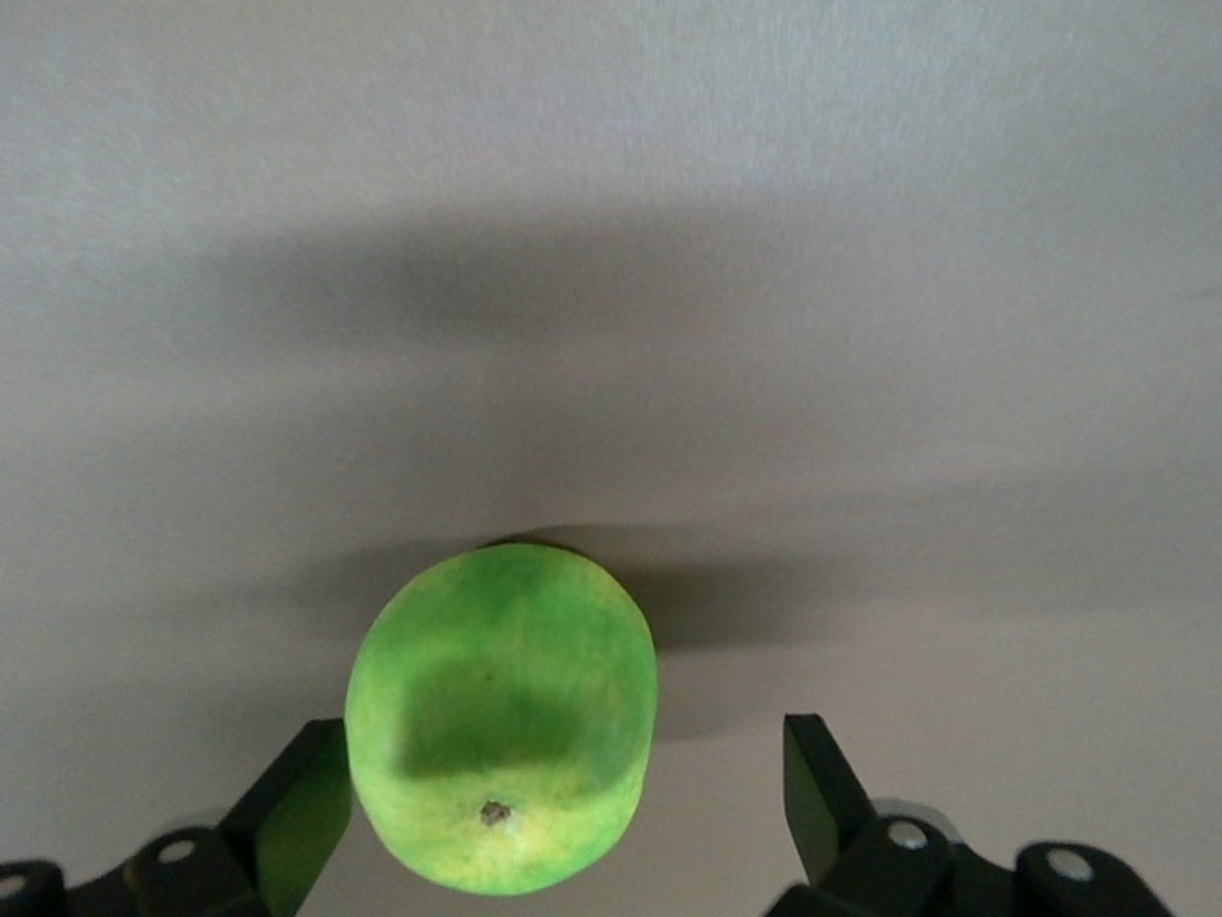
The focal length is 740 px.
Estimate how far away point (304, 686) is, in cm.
23.6
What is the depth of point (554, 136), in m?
0.171
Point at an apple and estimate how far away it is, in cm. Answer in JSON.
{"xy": [503, 705], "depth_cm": 16.1}
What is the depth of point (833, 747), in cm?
13.2
